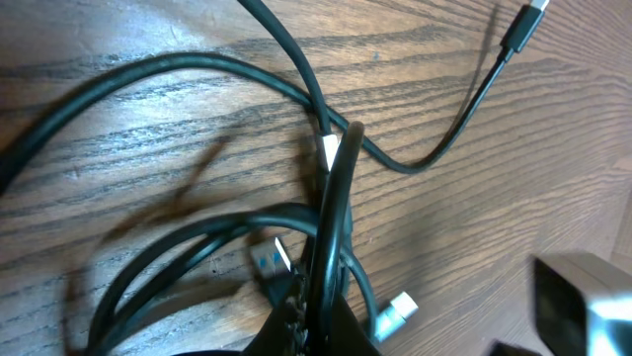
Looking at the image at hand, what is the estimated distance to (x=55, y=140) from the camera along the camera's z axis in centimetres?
7.9

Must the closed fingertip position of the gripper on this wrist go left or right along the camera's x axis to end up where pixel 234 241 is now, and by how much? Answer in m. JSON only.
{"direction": "left", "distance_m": 0.029}

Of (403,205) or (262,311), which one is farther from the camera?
(403,205)

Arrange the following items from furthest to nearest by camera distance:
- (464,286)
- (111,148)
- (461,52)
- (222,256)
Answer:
1. (464,286)
2. (461,52)
3. (222,256)
4. (111,148)

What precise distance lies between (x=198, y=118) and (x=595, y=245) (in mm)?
724

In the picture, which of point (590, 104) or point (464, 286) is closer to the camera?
point (464, 286)

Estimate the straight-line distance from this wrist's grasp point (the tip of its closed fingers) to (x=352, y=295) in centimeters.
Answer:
7.8

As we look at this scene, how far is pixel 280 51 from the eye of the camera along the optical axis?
4.32 inches

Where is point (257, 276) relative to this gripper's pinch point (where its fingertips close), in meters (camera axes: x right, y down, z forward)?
(-0.023, 0.005, 0.031)

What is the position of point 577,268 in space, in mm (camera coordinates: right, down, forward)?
(106, 36, 129)

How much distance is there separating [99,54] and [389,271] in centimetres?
16.4

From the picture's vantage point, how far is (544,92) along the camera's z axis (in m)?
0.26

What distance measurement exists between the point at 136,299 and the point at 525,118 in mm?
277

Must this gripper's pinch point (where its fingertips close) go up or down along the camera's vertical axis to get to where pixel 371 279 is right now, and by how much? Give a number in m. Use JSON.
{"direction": "down", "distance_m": 0.021}

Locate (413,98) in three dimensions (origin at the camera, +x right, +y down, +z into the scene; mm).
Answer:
(48, -40, 159)

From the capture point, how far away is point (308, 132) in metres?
0.12

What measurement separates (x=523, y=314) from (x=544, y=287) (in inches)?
12.08

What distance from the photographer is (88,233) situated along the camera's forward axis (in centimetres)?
8.8

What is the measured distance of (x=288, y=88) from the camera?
11.3 centimetres

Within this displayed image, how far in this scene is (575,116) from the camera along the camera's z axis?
1.051 feet

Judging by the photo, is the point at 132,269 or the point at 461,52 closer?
the point at 132,269

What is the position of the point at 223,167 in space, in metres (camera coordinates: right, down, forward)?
(-0.031, -0.004, 0.107)

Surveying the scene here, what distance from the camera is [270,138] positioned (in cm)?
11.5

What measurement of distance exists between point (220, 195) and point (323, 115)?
0.05m

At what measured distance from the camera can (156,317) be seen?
0.345ft

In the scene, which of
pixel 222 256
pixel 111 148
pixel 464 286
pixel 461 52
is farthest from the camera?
pixel 464 286

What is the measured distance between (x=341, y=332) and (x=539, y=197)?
332 millimetres
